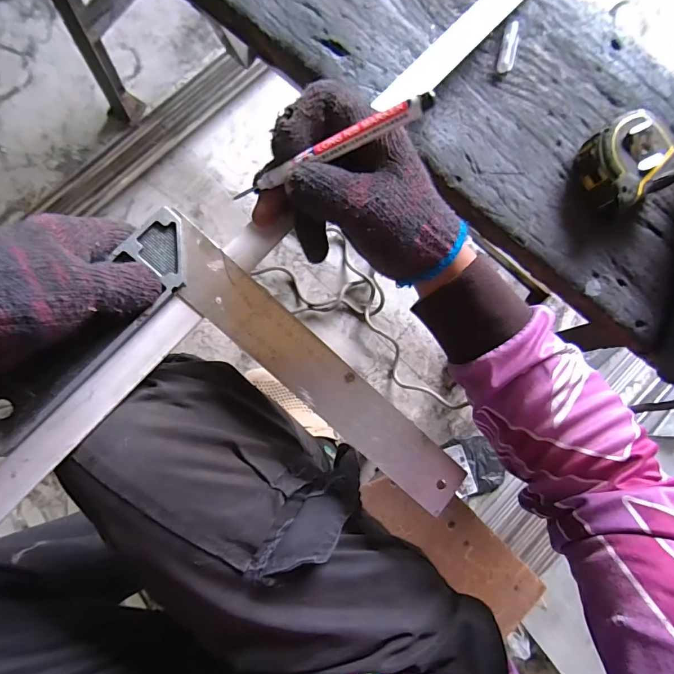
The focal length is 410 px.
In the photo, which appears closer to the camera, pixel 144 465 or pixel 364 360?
pixel 144 465

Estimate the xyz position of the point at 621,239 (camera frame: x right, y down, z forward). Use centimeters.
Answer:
(27.4, -9.4, 38.4)

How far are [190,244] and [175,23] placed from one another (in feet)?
2.266

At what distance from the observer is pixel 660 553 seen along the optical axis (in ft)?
0.717

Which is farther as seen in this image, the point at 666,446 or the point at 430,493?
the point at 666,446

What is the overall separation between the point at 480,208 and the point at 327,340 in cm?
42.4

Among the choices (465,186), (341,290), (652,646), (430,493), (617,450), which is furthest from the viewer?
(341,290)

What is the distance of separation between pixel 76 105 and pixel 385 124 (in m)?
0.727

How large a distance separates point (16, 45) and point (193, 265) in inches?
28.95

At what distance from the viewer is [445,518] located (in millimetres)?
520

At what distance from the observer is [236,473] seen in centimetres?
29.2

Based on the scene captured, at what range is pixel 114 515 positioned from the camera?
0.912 feet

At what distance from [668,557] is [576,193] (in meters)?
0.315

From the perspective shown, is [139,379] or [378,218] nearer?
[378,218]

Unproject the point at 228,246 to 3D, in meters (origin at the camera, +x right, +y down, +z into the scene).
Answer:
(-0.078, -0.065, 0.306)

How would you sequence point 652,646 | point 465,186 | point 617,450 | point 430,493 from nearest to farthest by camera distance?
point 652,646 < point 617,450 < point 430,493 < point 465,186

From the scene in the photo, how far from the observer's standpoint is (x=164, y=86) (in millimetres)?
751

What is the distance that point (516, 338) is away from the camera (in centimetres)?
27.3

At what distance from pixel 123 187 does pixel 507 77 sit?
24.23 inches

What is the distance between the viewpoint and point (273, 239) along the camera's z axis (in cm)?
31.1

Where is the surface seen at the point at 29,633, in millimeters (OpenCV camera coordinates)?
(-249, 242, 338)

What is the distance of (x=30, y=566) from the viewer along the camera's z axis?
390mm

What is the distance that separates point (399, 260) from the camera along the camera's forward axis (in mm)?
268
